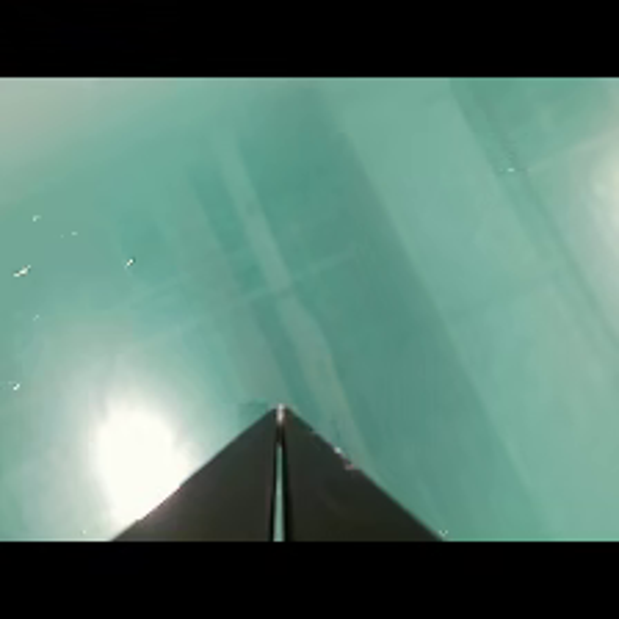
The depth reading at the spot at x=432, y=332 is 451 millimeters.
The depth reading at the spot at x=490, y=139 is 480 millimeters.
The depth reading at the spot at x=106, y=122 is 507 millimeters.
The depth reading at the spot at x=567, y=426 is 436 millimeters.
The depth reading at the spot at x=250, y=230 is 480 millimeters.
